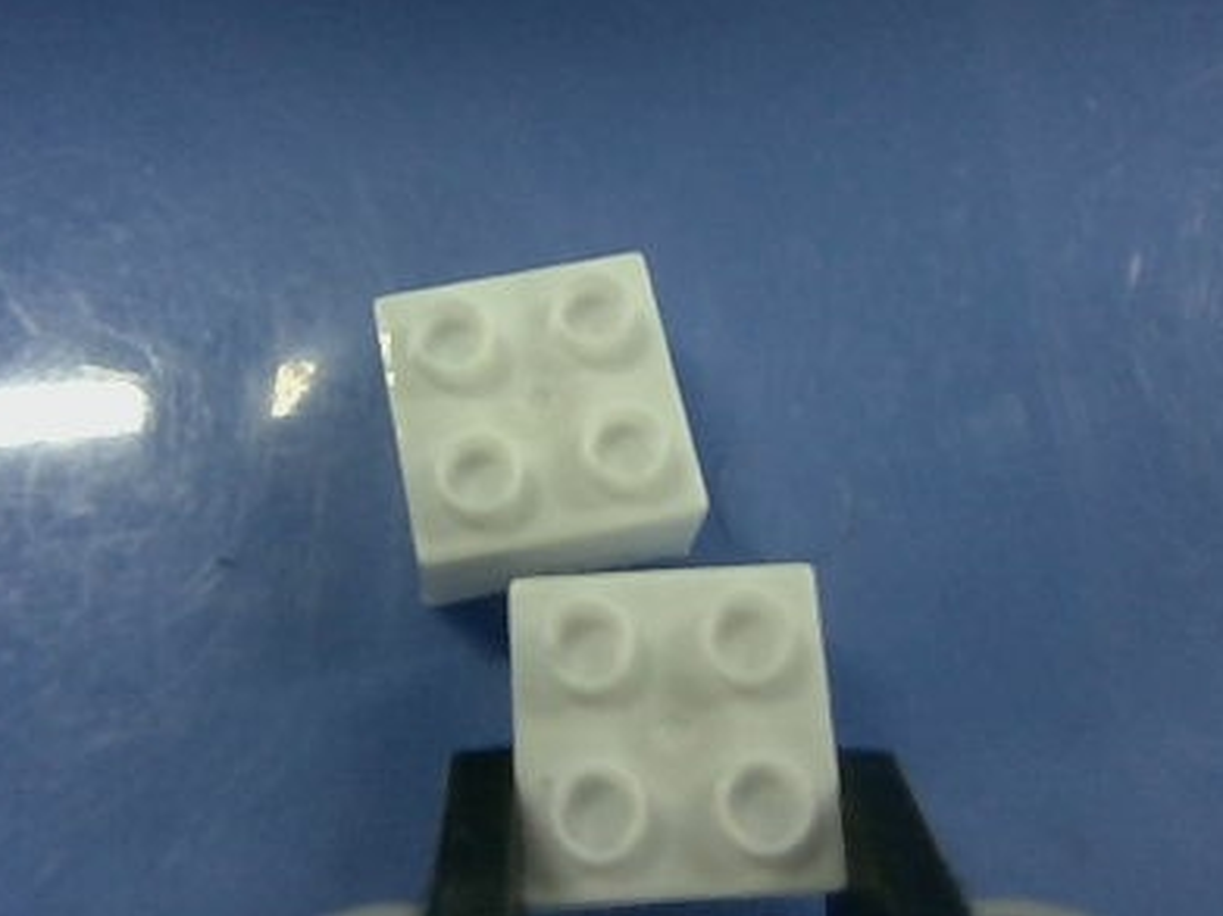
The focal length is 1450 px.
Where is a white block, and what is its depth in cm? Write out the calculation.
Pixel: (674, 754)
Opposite edges: (664, 574), (684, 898)
Apparent size = sqrt((684 - 664)**2 + (898 - 574)**2) = 325 px
Physical size ~ 3.1 cm
Depth = focal length * physical size / apparent size = 1450 * 3.1 / 325 = 13.8 cm
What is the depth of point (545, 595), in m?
0.15
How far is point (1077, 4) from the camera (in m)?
0.21
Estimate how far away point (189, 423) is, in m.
0.18
